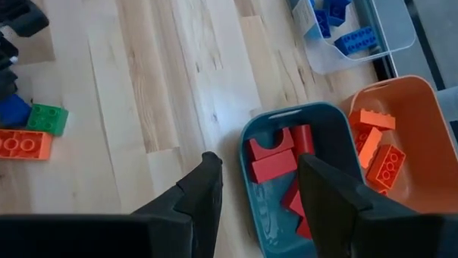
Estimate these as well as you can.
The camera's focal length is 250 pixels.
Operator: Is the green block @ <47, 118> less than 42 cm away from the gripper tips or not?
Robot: Yes
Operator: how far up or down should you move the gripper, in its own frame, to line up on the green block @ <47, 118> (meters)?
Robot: 0.041 m down
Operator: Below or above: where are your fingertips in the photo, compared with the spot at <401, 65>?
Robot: Below
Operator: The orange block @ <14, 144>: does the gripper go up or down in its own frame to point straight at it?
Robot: Down
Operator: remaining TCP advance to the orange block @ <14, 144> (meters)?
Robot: 0.157 m
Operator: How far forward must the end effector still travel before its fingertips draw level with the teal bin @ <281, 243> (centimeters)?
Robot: 16.8 cm
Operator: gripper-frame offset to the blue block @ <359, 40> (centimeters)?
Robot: 19.6 cm right / 4.2 cm up / 33.4 cm forward
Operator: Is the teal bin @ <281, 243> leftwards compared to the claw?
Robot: No
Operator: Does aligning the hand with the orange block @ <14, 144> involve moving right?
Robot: No
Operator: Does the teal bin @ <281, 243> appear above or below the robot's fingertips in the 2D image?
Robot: Below
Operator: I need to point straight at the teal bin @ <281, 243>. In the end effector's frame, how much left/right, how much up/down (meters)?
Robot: 0.055 m right / 0.223 m down
